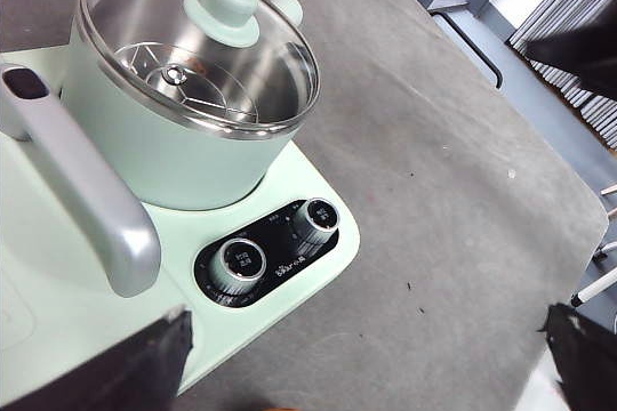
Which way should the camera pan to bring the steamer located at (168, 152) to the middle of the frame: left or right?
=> Left
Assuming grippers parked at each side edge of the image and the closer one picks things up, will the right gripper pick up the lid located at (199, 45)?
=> No
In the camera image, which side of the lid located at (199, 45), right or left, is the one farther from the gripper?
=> Left
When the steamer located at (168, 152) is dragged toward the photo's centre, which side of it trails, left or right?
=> Left
